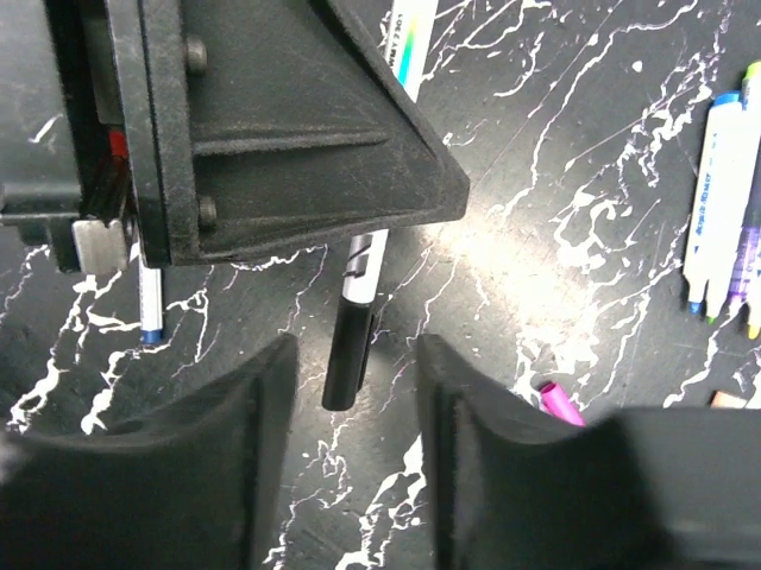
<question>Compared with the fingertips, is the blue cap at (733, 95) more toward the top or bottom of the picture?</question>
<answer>top</answer>
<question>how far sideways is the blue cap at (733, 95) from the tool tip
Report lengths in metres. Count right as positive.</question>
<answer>0.186</answer>
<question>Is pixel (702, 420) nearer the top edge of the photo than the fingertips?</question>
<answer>no</answer>
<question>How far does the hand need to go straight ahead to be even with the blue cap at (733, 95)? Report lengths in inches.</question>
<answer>5.3</answer>
